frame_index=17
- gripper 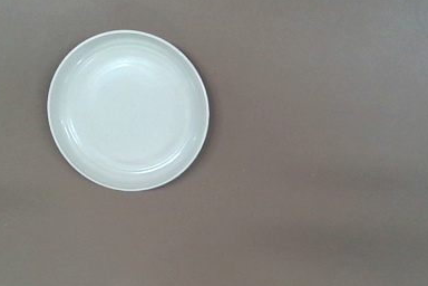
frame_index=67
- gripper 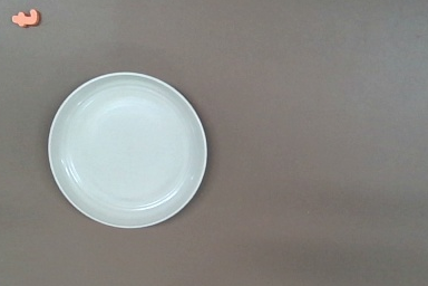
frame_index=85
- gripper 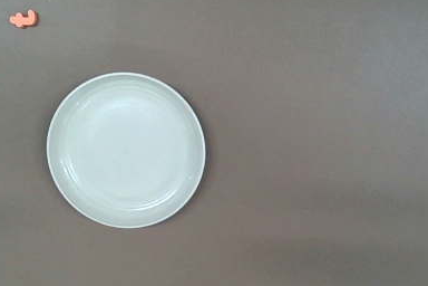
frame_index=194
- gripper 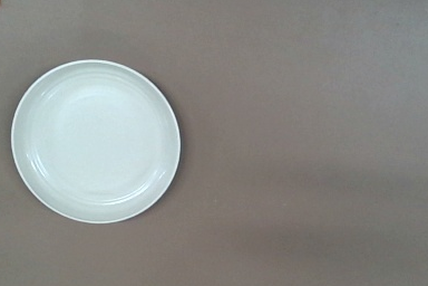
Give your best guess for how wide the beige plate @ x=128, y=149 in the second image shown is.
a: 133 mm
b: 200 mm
b
